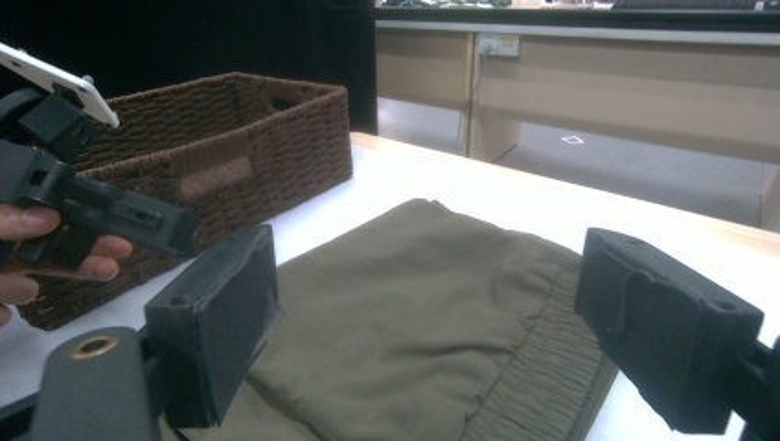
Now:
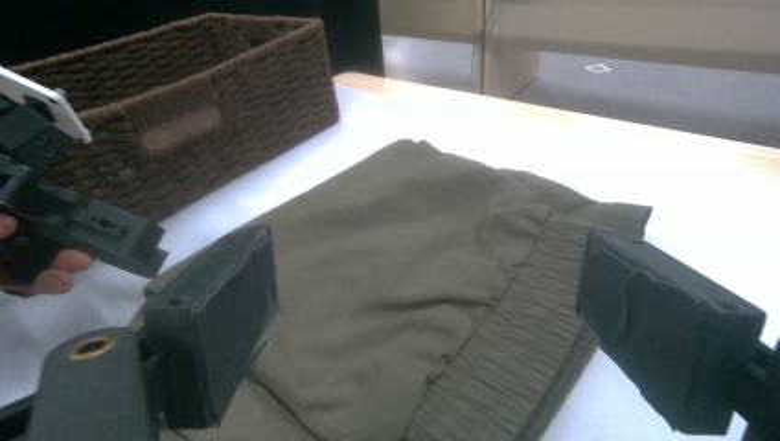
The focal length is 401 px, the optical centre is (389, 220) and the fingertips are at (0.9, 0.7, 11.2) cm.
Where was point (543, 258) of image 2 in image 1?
[555, 312]
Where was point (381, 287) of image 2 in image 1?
[408, 333]
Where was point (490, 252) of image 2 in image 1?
[506, 305]
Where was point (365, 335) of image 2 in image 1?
[397, 376]
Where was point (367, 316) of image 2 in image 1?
[397, 360]
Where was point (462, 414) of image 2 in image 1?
out of view
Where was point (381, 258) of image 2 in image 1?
[405, 306]
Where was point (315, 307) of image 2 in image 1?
[346, 350]
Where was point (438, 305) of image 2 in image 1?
[464, 351]
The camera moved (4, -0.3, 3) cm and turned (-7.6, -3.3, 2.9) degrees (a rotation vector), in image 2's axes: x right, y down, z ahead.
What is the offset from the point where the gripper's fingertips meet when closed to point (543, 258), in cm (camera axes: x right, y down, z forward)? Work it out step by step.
Match in image 1: (555, 312)
Lens distortion: small
Without the rotation = (555, 312) rotated by (7.6, 3.3, -2.9) degrees = (582, 250)
Disparity in x = 582 - 543 = 39 px
Pixels from centre = 582 - 389 = 193 px
Depth = (focal length * move right - pixels from centre * move ahead) / disparity = (401 * 4 - 193 * 3) / 39 = (1604 - 579) / 39 = 1025 / 39 = 26.3 cm
Right of the camera = (x - centre x) * depth / focal length = (543 - 389) * 26.3 / 401 = 10.1 cm
Down from the camera = (y - centre y) * depth / focal length = (258 - 220) * 26.3 / 401 = 2.5 cm
From the fingertips = (right, down, depth) - fingertips = (10.1, 2.5, 26.3) - (0.9, 0.7, 11.2) = (9.2, 1.8, 15.1) cm
Would the fingertips close on that exact spot? no
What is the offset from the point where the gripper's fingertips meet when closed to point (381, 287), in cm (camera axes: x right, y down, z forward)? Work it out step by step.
Match in image 1: (408, 333)
Lens distortion: small
Without the rotation = (408, 333) rotated by (7.6, 3.3, -2.9) degrees = (435, 276)
Disparity in x = 435 - 381 = 54 px
Pixels from centre = 435 - 389 = 46 px
Depth = (focal length * move right - pixels from centre * move ahead) / disparity = (401 * 4 - 46 * 3) / 54 = (1604 - 138) / 54 = 1466 / 54 = 27.1 cm
Right of the camera = (x - centre x) * depth / focal length = (381 - 389) * 27.1 / 401 = -0.5 cm
Down from the camera = (y - centre y) * depth / focal length = (287 - 220) * 27.1 / 401 = 4.5 cm
From the fingertips = (right, down, depth) - fingertips = (-0.5, 4.5, 27.1) - (0.9, 0.7, 11.2) = (-1.4, 3.8, 15.9) cm
Would the fingertips close on that exact spot? no
